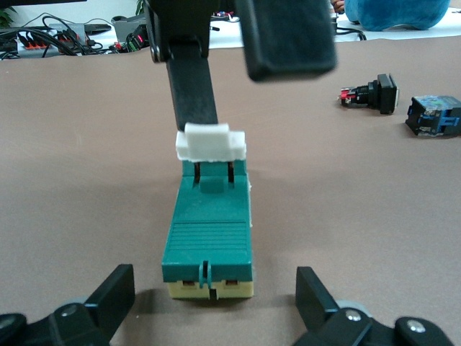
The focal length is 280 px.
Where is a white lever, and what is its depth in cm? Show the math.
Pixel: (211, 142)
Endpoints: (176, 143), (245, 143)
Apparent span = 245 − 176 = 69 px
Actual span ≈ 4.3 cm
Depth = focal length × actual span / apparent span = 280 × 4.3 / 69 = 17.4 cm
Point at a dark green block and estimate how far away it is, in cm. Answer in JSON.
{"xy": [209, 230], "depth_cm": 14.6}
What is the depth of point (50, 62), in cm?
61.8
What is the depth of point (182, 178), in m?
0.18
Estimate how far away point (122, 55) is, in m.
0.64
